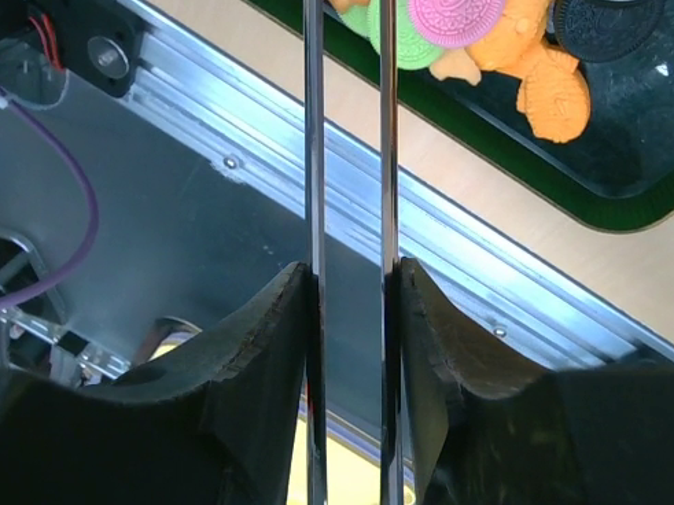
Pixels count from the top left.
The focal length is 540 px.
**Question:** From the jaws, how far left or right is the metal rail at pixel column 275, row 129, in mm? Count right as positive.
**Answer:** -59

**Question:** Would the hand remain short of the metal rail at pixel column 275, row 129 following a 400 mm forward move along its axis?
**Answer:** Nope.

